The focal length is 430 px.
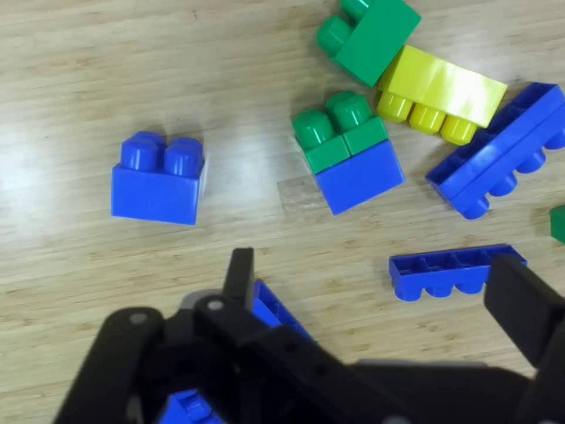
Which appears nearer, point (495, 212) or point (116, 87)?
point (116, 87)

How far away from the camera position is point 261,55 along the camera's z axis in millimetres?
358

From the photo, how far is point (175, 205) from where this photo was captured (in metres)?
0.340

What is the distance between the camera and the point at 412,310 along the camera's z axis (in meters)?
0.463

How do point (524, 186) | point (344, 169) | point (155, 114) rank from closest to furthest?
point (344, 169) < point (155, 114) < point (524, 186)

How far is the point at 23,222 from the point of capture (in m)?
0.390

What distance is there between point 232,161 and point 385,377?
1.031 ft

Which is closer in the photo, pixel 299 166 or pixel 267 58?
pixel 267 58

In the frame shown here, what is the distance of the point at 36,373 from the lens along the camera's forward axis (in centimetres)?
44.4

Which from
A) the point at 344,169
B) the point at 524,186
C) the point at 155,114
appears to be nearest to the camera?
the point at 344,169

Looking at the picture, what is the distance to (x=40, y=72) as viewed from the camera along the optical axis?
13.73 inches

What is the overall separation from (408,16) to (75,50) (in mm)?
260

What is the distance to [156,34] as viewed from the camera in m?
0.346

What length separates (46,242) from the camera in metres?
0.399

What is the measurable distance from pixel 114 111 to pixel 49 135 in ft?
0.191

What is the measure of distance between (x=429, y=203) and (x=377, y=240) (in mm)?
62

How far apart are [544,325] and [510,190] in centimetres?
30.1

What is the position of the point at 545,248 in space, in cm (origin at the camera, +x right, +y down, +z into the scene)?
(27.9, 3.8, 44.9)

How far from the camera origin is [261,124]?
37.8 cm

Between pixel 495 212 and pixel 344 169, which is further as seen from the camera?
pixel 495 212

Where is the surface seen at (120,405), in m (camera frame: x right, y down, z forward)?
(-0.030, 0.036, 0.080)

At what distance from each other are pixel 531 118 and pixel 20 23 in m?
0.417

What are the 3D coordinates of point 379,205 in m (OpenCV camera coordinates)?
(0.094, -0.007, 0.415)
